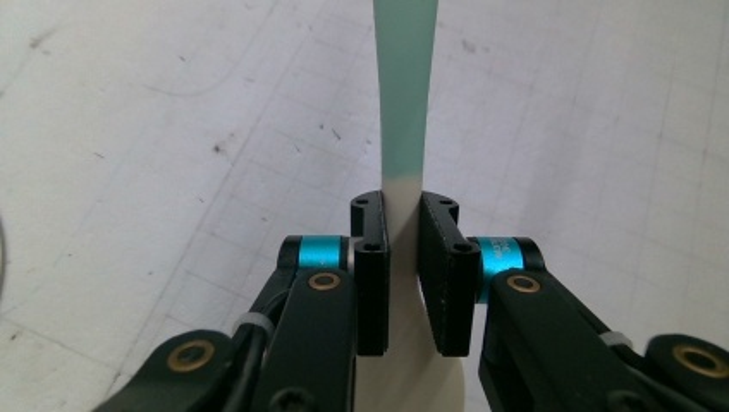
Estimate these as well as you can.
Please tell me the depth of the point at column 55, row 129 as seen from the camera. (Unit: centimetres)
I'd estimate 18.5 centimetres.
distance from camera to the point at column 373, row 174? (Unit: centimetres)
18.5 centimetres from the camera.
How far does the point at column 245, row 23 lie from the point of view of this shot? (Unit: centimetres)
20.8 centimetres from the camera.
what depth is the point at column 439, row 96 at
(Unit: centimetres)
The camera is 19.9 centimetres from the point at column 439, row 96.
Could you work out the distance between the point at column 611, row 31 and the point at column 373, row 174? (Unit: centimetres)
Around 16.8 centimetres, point to point.
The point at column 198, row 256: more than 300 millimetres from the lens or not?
no
